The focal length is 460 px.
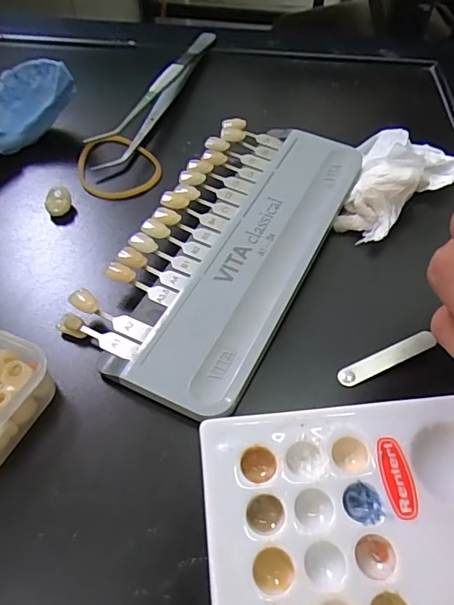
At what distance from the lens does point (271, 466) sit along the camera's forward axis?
0.130 m

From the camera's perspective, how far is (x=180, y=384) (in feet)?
0.489

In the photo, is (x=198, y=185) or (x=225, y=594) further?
(x=198, y=185)

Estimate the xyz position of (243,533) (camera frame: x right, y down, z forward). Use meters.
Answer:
(0.004, 0.060, 0.117)

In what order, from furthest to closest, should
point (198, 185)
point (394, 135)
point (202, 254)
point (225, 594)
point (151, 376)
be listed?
point (394, 135), point (198, 185), point (202, 254), point (151, 376), point (225, 594)

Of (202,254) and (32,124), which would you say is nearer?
(202,254)

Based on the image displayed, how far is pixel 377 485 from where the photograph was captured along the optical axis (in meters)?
0.124

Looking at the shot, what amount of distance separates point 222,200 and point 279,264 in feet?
0.150

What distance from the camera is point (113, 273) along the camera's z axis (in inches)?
6.85

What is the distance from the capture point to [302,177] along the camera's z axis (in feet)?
0.682

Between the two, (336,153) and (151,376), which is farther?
(336,153)

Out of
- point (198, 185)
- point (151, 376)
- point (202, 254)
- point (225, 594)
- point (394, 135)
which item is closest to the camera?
point (225, 594)

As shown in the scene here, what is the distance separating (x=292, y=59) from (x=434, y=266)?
0.724ft

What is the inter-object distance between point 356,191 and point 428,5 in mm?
327

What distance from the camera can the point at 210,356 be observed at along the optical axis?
156mm

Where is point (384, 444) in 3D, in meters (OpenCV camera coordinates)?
(0.047, 0.042, 0.131)

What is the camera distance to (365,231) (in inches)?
7.79

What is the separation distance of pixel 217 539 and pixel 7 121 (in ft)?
0.685

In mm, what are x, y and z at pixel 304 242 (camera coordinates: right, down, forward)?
(31, -24, 185)

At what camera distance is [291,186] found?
20.3 cm

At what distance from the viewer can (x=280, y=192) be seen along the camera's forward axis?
20.0 centimetres

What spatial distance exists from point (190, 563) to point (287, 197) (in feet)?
0.471

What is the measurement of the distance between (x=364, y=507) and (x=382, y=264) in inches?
4.39
